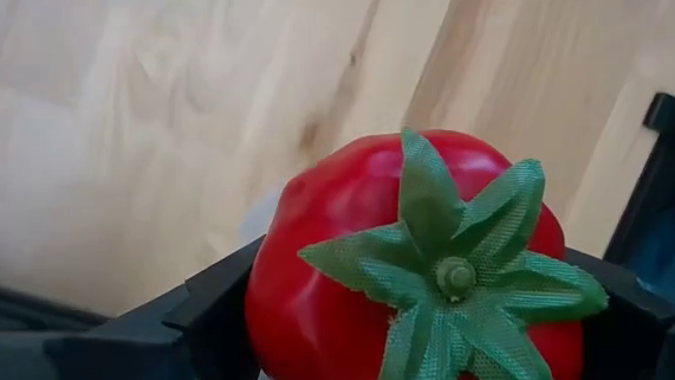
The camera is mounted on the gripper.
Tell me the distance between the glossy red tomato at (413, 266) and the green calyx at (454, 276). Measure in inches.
0.3 in.
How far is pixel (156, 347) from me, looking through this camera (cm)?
5.4 cm.
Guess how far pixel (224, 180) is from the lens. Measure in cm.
24.8 cm.
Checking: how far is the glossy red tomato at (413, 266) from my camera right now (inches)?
2.6 in.
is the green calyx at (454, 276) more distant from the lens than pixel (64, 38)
Nope.
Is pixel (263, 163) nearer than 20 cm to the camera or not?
Nope.
